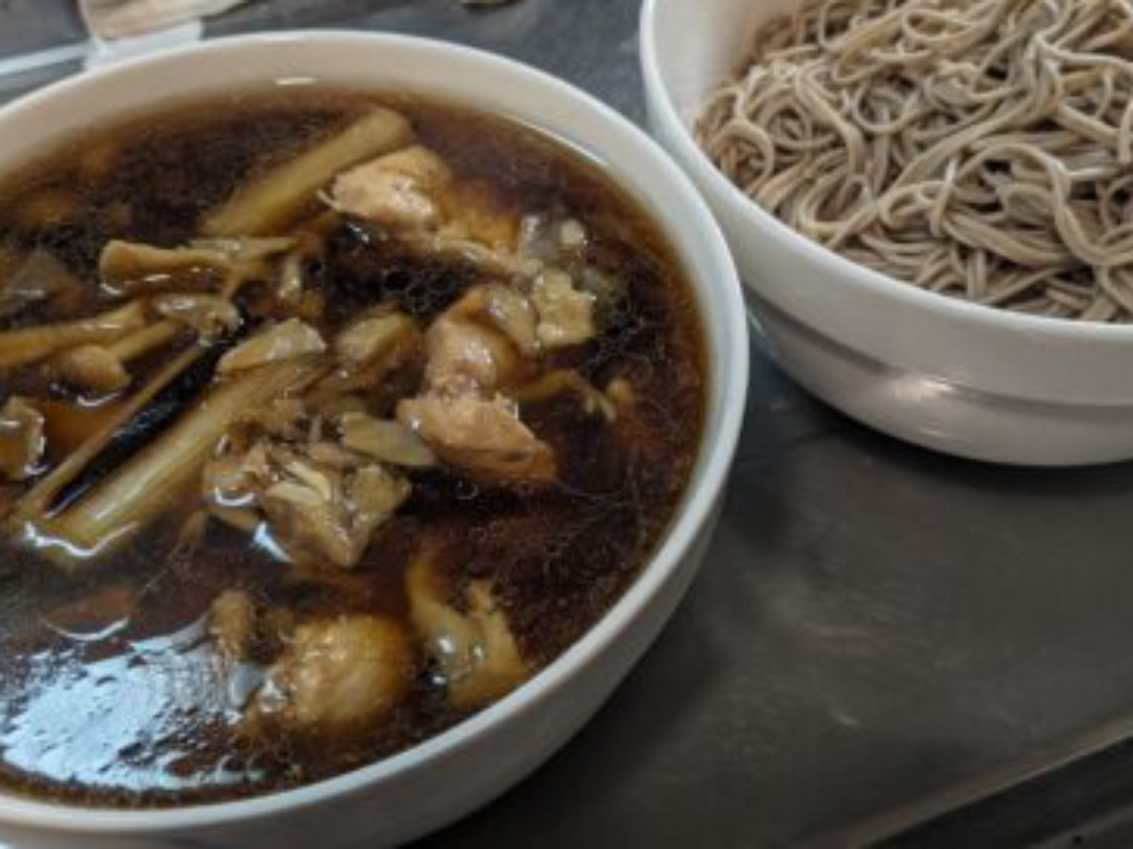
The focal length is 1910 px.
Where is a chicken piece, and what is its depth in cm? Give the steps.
Location: (335, 678)
Edge pixels: (245, 722), (407, 641)
Size in pixels = sqrt((407 - 245)^2 + (722 - 641)^2) = 181 px
Physical size: about 3.6 cm
Depth = focal length * physical size / size in pixels = 1910 * 3.6 / 181 = 38.0 cm
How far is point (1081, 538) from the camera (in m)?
0.473
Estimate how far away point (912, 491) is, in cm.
48.2
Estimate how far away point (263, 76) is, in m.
0.482
